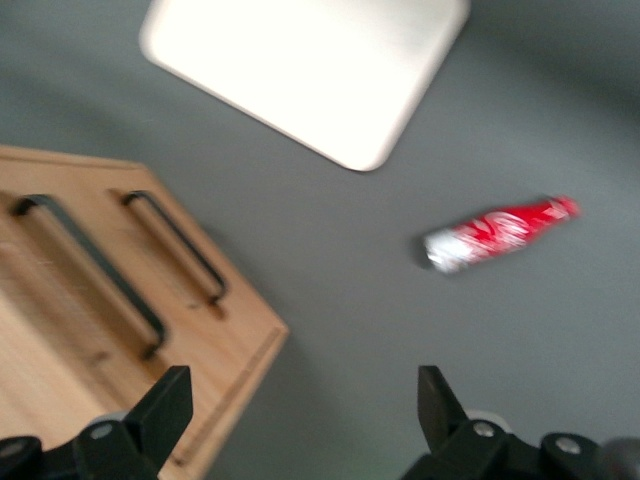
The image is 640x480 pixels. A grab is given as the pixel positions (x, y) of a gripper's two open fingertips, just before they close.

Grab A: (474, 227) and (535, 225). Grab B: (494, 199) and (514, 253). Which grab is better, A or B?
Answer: B

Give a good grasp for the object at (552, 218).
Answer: [[489, 205], [504, 251]]

